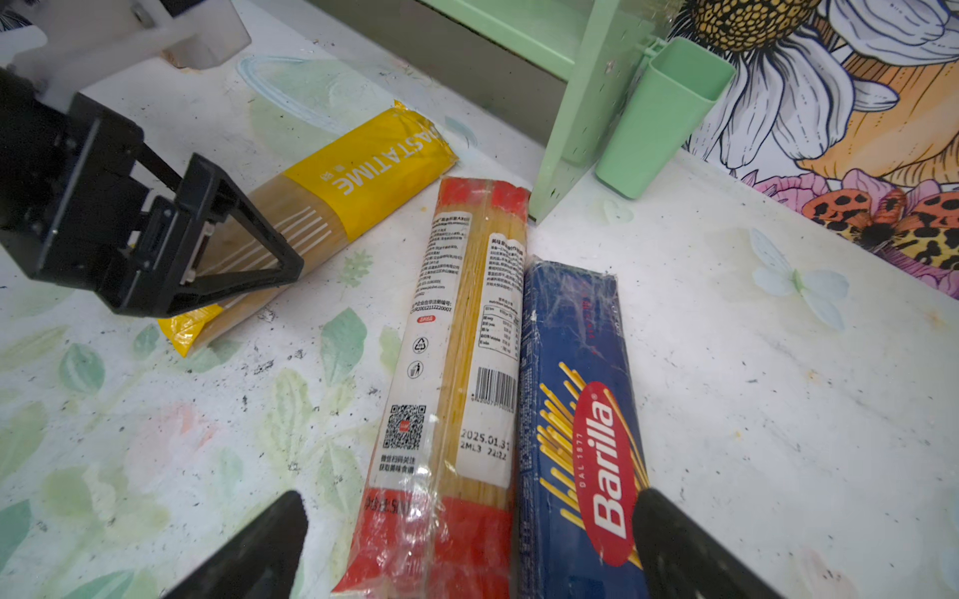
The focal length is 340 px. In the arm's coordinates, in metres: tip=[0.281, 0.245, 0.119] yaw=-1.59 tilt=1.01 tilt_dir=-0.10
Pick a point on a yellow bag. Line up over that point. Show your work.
Yellow bag: at (341, 190)
Spot straight below the gripper: (445, 517)
Gap right in the image ~ -0.086 m
Gap up in the image ~ 0.204 m
Image right, in the arm's axes = (cos(yaw), sin(yaw)) = (cos(-1.59), sin(-1.59)) = (-0.019, -1.000)
Image up, in the arm's axes = (-sin(yaw), cos(yaw)) = (1.000, -0.019)
Move = gap right * image right + gap up * image up = -0.086 * (-0.019, -1.000) + 0.204 * (1.000, -0.019) = (0.206, 0.082) m
Target = tip + move = (0.281, 0.245) + (0.206, 0.082) = (0.487, 0.327) m
Distance to move = sqrt(0.206**2 + 0.082**2) = 0.222 m
Lined up to begin with (within 0.02 m)? 0.222 >= 0.02, so no
